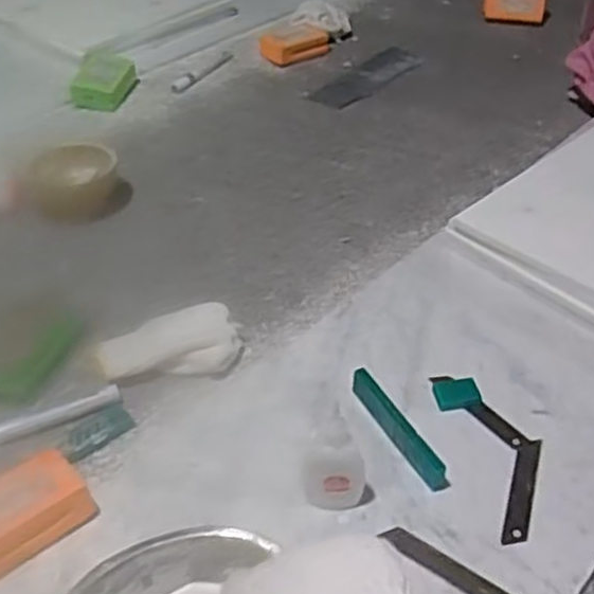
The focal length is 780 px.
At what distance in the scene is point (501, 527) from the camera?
0.548 metres

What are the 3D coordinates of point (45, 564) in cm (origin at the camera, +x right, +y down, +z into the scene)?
(-17.0, 18.1, 53.5)

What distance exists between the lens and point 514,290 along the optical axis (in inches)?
29.00

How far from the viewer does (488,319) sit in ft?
2.329

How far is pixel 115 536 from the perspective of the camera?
1.777 ft

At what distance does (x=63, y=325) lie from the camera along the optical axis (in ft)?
2.247

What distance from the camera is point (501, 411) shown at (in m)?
0.630

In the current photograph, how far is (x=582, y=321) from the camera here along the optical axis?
69.7 centimetres

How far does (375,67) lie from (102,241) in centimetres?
52.9

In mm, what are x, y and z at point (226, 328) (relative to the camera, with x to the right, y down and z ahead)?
(-61, 27, 676)

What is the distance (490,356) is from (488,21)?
0.806 m

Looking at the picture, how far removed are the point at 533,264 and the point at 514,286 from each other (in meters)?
0.034

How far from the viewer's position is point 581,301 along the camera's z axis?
71.0 cm

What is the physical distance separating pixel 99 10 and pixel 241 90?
1.074ft

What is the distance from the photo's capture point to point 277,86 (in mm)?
1090

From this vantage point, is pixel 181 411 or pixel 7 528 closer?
pixel 7 528

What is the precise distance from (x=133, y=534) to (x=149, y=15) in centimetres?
92.4

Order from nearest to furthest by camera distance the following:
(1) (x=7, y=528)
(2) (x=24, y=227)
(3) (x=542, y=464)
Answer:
(1) (x=7, y=528), (3) (x=542, y=464), (2) (x=24, y=227)

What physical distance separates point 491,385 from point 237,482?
0.228 meters

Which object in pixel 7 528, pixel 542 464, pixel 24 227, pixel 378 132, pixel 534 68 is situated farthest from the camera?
pixel 534 68

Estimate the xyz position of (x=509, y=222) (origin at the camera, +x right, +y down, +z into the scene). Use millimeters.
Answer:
(214, -74, 777)

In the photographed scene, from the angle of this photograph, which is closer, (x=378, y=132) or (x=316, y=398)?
(x=316, y=398)

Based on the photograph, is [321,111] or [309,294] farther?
[321,111]
